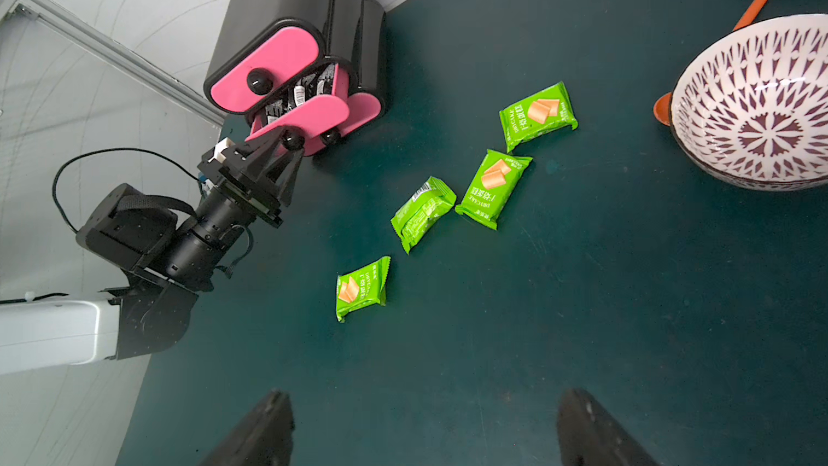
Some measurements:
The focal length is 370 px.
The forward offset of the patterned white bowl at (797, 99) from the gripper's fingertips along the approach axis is two hundred three millimetres.
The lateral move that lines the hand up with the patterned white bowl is two hundred sixty-seven millimetres right.
